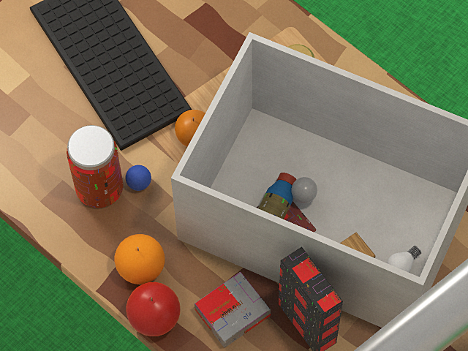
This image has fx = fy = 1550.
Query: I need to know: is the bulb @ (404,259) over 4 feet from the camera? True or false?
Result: true
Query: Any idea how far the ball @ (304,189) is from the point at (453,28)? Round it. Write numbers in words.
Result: four feet
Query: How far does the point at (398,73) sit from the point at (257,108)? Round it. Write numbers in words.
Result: four feet
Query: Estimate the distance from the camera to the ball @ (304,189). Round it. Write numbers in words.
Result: eight feet
